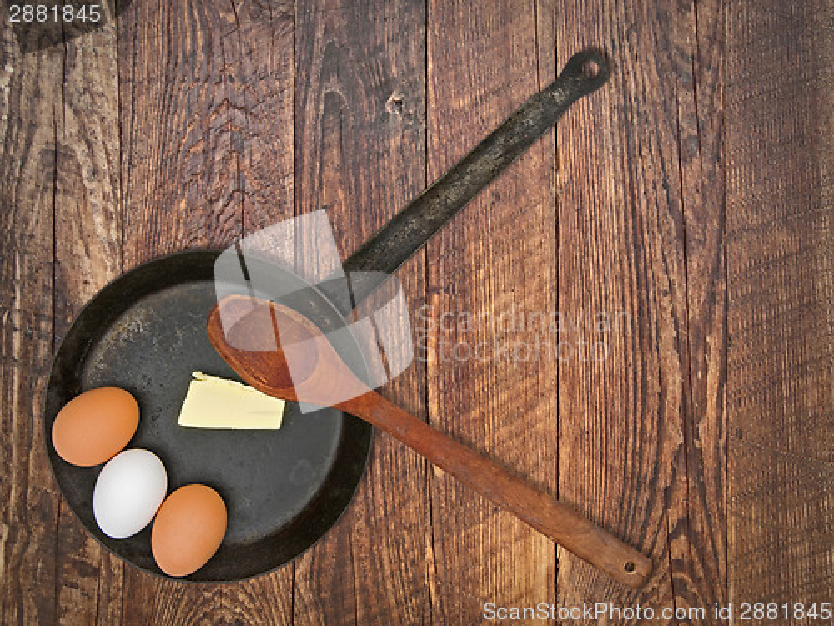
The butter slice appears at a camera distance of 22.0 inches.
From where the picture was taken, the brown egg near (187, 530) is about 21.0 inches away.
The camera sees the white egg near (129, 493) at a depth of 21.0 inches.
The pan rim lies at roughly 21.8 inches from the camera.
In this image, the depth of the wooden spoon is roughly 21.4 inches.
